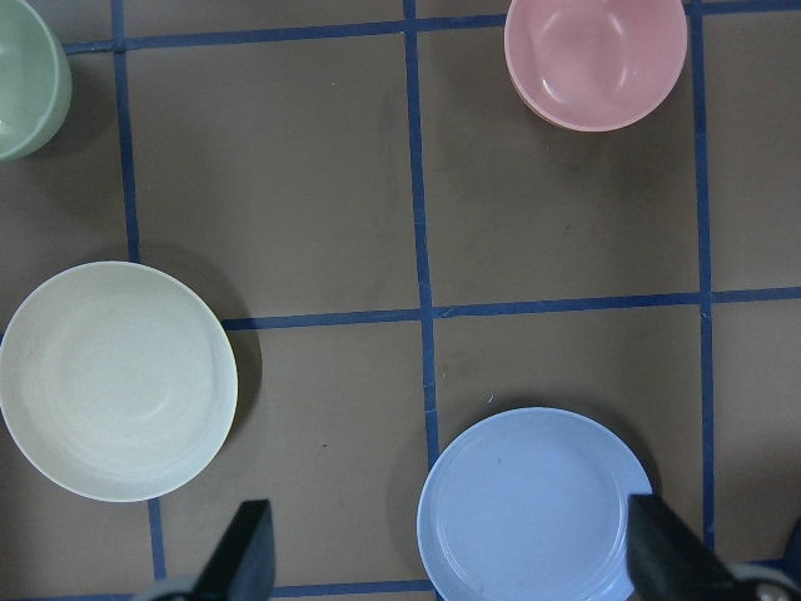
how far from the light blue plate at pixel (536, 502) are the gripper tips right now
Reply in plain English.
The light blue plate at pixel (536, 502) is located 14.9 inches from the end effector's fingertips.
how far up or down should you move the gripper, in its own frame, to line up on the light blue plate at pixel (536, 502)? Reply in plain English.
The up/down offset of the light blue plate at pixel (536, 502) from the tool axis, in the gripper's own frame, is 6.0 inches down.
